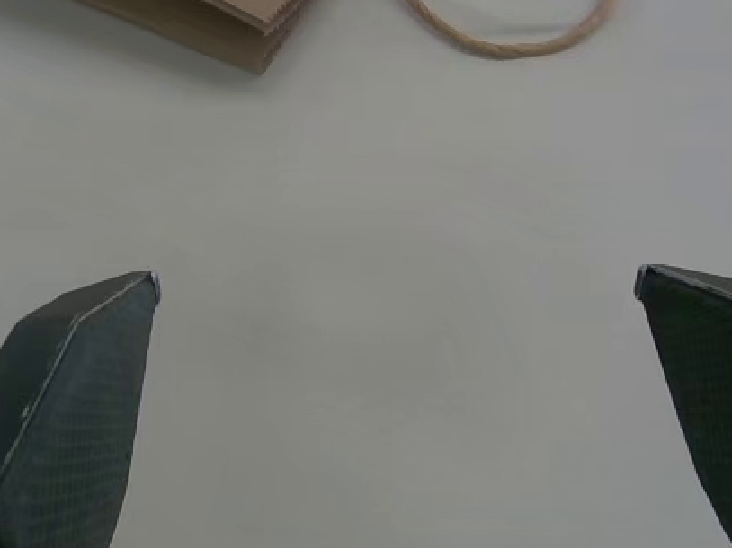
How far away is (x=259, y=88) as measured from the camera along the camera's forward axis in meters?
0.203

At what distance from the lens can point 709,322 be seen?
0.085 metres

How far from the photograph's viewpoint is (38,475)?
61mm

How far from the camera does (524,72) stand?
20.7 centimetres

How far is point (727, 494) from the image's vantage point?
83 millimetres

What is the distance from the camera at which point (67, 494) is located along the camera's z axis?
6.6 centimetres

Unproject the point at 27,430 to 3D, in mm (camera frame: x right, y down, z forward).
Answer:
(-29, 14, 60)

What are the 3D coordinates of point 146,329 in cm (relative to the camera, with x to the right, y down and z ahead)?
(-2.9, 0.8, 9.4)

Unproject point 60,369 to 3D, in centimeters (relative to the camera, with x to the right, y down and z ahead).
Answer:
(-2.9, 0.9, 6.6)

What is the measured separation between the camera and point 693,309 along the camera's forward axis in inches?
3.49

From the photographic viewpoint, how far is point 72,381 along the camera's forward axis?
0.223 ft

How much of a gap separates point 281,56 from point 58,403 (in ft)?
0.538

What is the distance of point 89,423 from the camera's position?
0.071 metres
